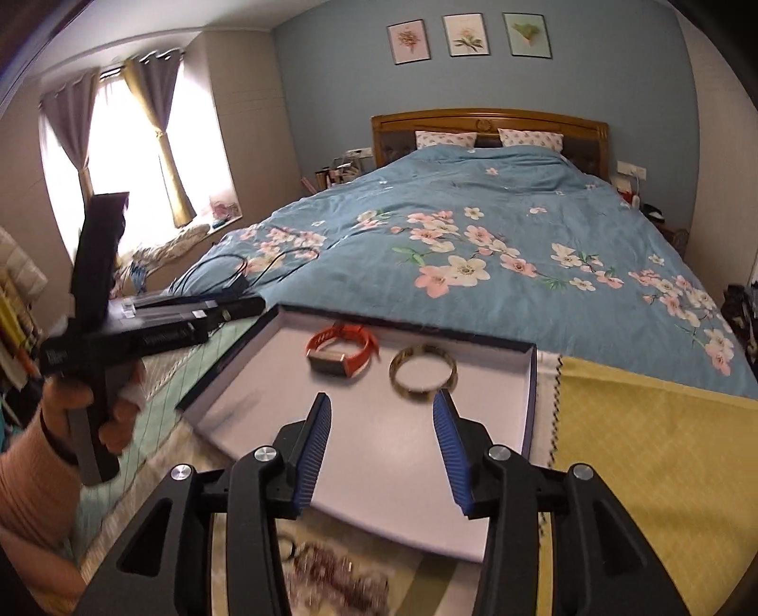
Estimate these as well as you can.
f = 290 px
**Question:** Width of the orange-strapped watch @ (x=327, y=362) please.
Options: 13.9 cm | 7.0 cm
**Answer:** 7.0 cm

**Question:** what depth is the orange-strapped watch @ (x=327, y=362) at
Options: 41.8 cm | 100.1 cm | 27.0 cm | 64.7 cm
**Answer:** 27.0 cm

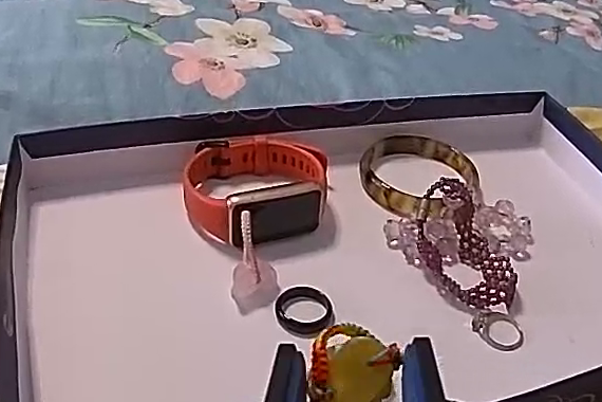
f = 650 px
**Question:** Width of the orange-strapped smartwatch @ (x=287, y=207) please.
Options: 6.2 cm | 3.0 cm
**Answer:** 6.2 cm

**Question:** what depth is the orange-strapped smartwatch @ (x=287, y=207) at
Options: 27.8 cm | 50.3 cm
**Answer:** 27.8 cm

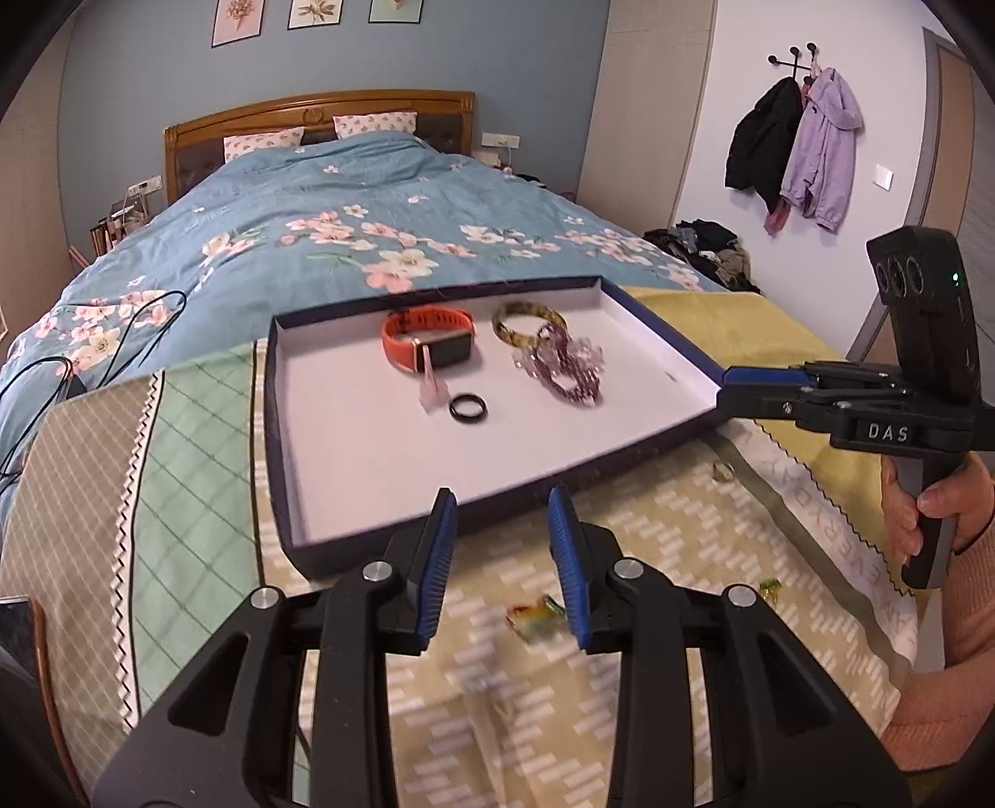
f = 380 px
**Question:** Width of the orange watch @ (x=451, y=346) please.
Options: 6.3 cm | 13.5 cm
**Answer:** 6.3 cm

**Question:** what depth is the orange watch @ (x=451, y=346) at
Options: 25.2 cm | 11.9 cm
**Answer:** 25.2 cm

